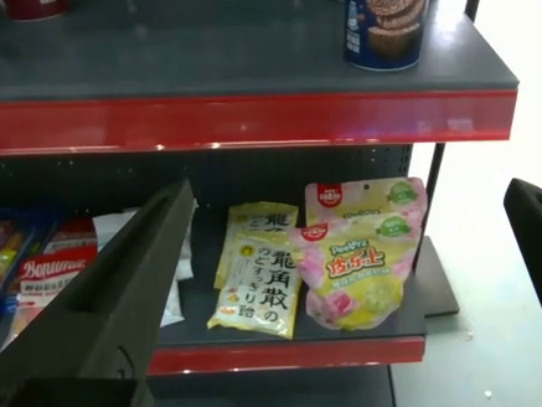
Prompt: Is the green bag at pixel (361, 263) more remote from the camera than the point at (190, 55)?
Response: Yes

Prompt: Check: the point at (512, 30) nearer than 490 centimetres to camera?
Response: Yes

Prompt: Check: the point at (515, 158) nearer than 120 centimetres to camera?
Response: No

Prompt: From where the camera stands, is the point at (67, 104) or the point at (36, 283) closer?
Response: The point at (67, 104)

